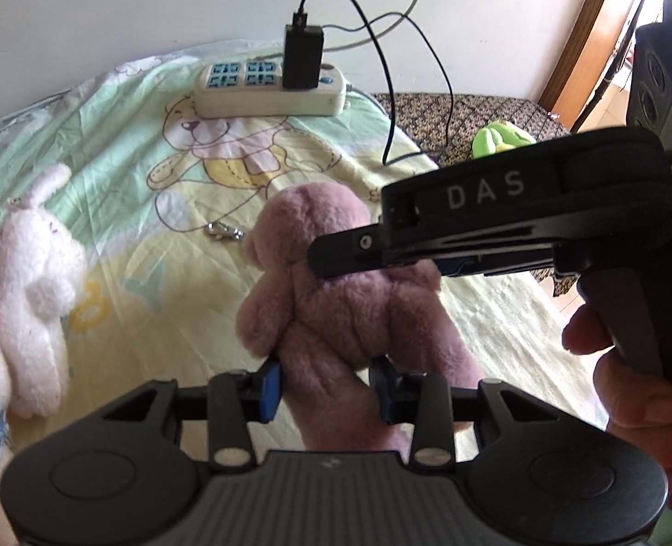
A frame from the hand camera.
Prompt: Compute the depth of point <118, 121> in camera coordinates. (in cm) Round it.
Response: Depth: 30 cm.

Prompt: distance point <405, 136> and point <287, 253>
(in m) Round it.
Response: Approximately 0.27 m.

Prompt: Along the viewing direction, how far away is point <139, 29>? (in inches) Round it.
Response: Roughly 14 in.

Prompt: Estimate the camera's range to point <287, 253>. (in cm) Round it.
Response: The camera is 14 cm from point <287, 253>.

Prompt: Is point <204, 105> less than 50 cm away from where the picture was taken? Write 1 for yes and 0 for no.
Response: 1

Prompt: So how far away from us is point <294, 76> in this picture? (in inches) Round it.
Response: Somewhere near 12 in.

